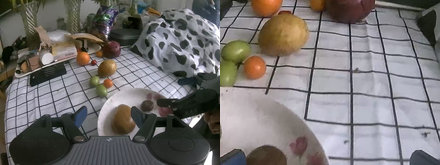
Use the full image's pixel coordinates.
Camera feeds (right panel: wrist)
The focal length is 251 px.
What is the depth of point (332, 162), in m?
0.219
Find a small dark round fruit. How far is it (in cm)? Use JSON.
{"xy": [266, 163], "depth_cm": 18.5}
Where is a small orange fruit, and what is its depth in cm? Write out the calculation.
Pixel: (254, 66)
Opposite edges: (254, 55), (254, 79)
Span in the image = 79 − 55 = 24 px
Physical span ≈ 2.8 cm
Distance from the camera = focal length × physical span / span in the image = 251 × 2.8 / 24 = 29.3 cm
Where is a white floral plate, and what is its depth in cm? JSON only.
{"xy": [252, 113], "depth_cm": 22.7}
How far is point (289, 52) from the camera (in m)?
0.300
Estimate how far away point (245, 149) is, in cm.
21.4
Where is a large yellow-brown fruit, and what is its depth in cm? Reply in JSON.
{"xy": [283, 35], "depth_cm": 28.4}
